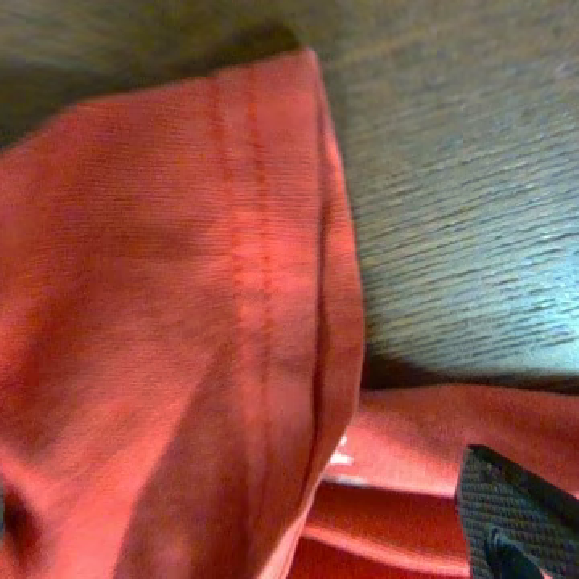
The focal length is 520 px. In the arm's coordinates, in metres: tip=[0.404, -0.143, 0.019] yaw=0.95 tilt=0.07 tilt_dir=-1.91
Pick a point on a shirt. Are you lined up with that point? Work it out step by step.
Shirt: pixel (184, 322)
Where the gripper would land: (232, 426)
Offset right in the picture ≈ -0.011 m
Offset up in the picture ≈ 0.022 m
Picture right, in the arm's axes = (cos(yaw), sin(yaw)) = (cos(0.95), sin(0.95)) = (0.582, 0.813)
Picture up, in the arm's axes = (-sin(yaw), cos(yaw)) = (-0.813, 0.582)
Move = offset right · picture right + offset up · picture up = -0.011 · (0.582, 0.813) + 0.022 · (-0.813, 0.582) = (-0.024, 0.004) m
Target = tip + move = (0.404, -0.143) + (-0.024, 0.004) = (0.380, -0.139) m
Length of the move = √((-0.024)² + 0.004²) = 0.024 m
Lined up (within 0.02 m)? 0.024 ≥ 0.02, so no
